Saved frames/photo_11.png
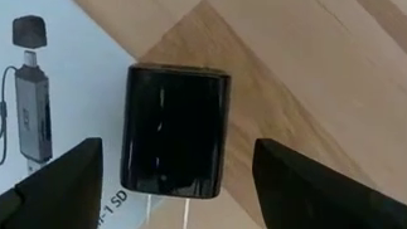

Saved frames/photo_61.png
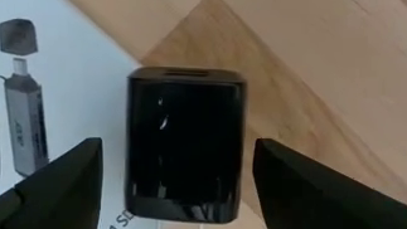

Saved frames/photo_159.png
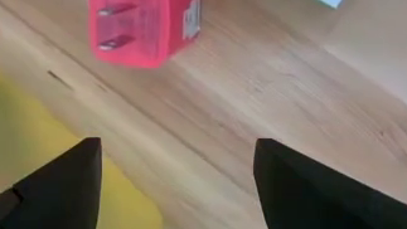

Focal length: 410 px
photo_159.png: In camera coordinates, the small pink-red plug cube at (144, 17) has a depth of 0.149 metres.
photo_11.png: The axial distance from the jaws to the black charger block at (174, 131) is 0.013 metres.
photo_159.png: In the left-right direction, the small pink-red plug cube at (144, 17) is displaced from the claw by 0.010 metres left.
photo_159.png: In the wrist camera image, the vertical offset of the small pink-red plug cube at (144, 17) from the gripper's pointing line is 0.028 metres up.
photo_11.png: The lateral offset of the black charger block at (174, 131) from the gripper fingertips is 0.001 metres left.
